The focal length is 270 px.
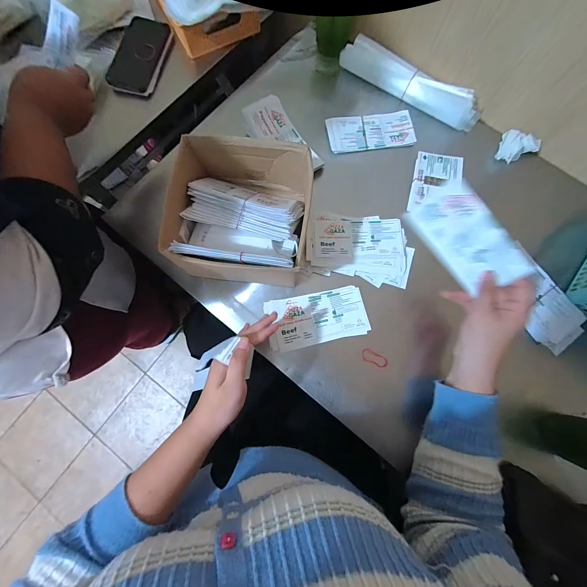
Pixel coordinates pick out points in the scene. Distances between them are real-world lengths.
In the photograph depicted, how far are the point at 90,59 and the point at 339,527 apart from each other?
80.0 centimetres

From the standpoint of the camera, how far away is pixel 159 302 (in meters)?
0.87

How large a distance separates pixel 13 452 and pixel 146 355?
63.0cm

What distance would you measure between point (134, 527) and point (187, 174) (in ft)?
1.41

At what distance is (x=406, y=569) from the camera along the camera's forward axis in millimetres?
195

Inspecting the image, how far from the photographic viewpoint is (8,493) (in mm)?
1050

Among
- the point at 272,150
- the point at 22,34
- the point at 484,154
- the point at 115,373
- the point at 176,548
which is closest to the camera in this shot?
the point at 176,548

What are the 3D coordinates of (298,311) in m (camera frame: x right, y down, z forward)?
(0.008, 0.029, 0.431)

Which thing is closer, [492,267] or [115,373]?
[492,267]

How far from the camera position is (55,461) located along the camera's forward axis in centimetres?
105.7

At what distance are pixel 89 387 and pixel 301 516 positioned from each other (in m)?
1.25

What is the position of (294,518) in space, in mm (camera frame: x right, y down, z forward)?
(1, 186, 220)

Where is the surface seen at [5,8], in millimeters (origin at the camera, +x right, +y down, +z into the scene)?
(-551, -546, 510)

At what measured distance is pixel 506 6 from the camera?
0.38 metres

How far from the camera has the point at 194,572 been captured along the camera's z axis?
19.3cm

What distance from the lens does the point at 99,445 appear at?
1.07 metres

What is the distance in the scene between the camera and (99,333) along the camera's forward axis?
0.49 meters

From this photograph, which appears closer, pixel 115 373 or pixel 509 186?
pixel 509 186

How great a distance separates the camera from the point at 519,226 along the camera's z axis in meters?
0.55

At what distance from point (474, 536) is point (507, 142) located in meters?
0.58

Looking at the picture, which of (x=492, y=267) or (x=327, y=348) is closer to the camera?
(x=492, y=267)

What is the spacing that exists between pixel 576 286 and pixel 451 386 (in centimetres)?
27.2

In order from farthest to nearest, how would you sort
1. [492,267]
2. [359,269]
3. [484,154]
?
[484,154], [359,269], [492,267]
